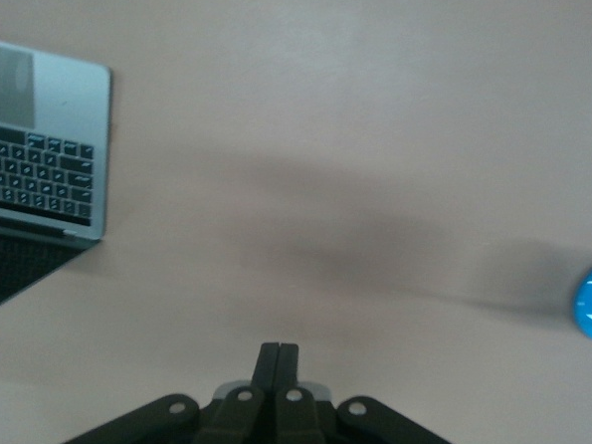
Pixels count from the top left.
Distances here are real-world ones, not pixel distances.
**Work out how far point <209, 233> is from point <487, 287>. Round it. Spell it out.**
thirty-seven centimetres

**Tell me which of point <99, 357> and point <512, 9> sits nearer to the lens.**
point <512, 9>

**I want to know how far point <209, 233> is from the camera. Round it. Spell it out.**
fifty centimetres

